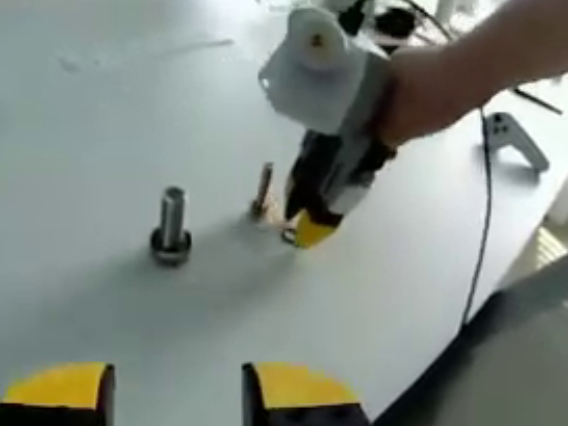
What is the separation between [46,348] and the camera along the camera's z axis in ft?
0.871

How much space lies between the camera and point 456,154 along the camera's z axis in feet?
1.939

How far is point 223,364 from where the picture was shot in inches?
11.67

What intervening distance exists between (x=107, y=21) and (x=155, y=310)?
621 millimetres

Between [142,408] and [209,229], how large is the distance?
174 millimetres

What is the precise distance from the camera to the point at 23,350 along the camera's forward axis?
0.846ft

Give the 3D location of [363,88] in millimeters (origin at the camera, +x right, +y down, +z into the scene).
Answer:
(54, -79, 278)

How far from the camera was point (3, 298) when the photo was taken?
281 mm

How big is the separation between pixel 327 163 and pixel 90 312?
0.211 meters

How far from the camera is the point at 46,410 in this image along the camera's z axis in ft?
0.257

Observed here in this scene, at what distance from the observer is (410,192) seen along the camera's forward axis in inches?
19.56

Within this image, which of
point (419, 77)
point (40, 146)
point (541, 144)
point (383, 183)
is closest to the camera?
point (419, 77)

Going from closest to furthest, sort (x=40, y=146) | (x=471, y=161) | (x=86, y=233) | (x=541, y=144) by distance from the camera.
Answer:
(x=86, y=233), (x=40, y=146), (x=471, y=161), (x=541, y=144)

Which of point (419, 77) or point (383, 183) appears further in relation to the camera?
point (383, 183)

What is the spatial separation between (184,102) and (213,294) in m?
0.293

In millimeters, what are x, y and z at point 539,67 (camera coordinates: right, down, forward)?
(178, -88, 250)

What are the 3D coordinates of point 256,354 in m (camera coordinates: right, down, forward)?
(-0.016, 0.102, 0.309)

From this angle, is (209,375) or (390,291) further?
(390,291)

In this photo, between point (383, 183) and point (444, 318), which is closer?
point (444, 318)

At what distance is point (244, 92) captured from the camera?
587 mm

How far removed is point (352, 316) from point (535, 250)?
28.7 centimetres

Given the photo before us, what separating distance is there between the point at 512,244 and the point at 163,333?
396mm

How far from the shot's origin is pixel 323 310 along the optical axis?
1.149 ft
